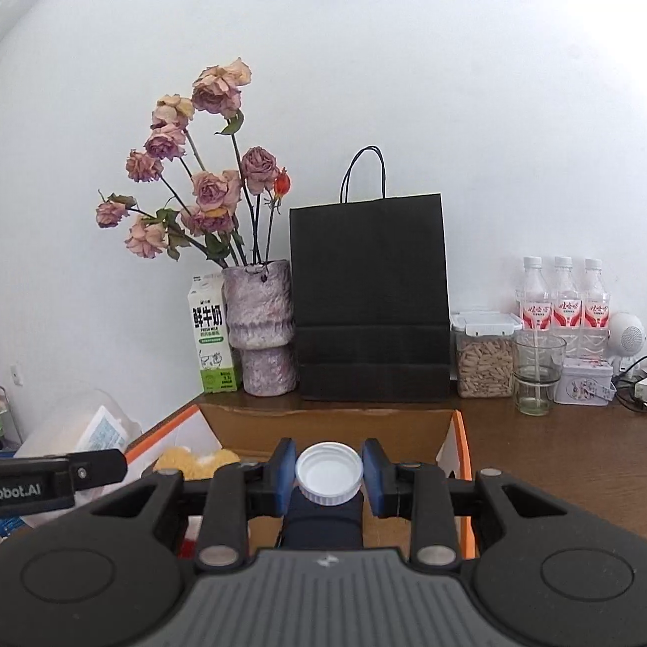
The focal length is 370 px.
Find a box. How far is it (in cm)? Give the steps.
Location: (219, 365)
Opposite edges: (204, 275), (224, 391)
Apparent span = sqrt((224 - 204)^2 + (391 - 275)^2) = 118 px
True span ≈ 23.6 cm
Depth = focal length * true span / apparent span = 370 * 23.6 / 118 = 74.0 cm
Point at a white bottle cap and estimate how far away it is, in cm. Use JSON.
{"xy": [329, 470], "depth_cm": 12.5}
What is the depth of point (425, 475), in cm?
9.2
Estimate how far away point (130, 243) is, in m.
0.531
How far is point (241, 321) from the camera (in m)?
0.640
